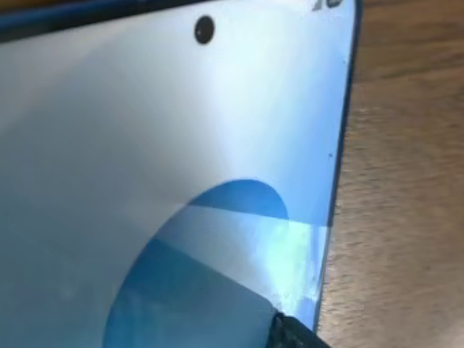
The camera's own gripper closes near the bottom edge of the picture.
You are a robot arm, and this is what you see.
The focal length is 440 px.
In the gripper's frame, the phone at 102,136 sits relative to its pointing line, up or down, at 5.0 cm up.
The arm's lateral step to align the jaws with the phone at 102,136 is 0.9 cm left.
